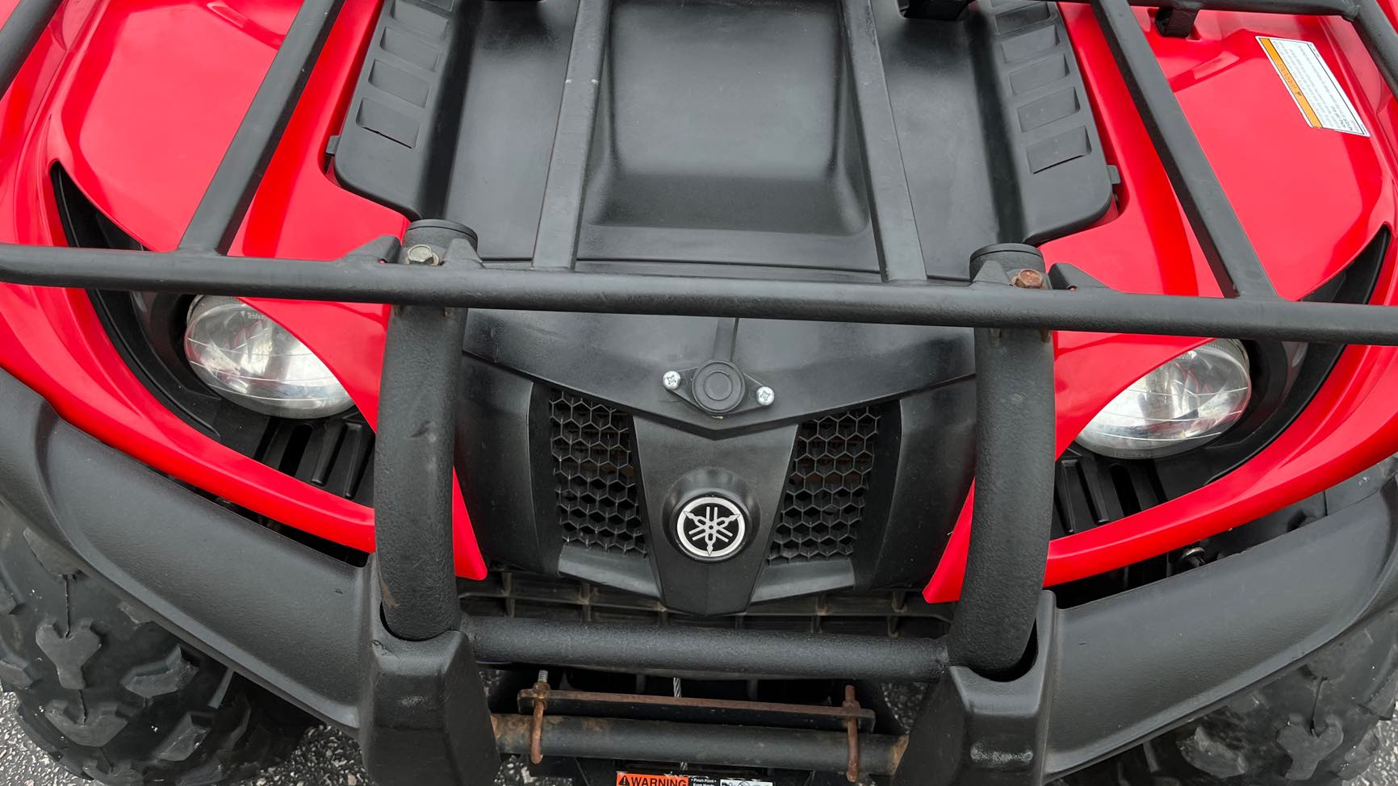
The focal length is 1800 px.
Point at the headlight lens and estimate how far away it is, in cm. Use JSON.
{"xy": [1175, 403], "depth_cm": 120.5}
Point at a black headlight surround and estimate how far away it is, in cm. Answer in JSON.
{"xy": [188, 395], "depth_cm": 122.6}
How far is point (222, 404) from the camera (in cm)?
123.4
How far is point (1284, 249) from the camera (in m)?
1.210
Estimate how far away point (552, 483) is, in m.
1.164
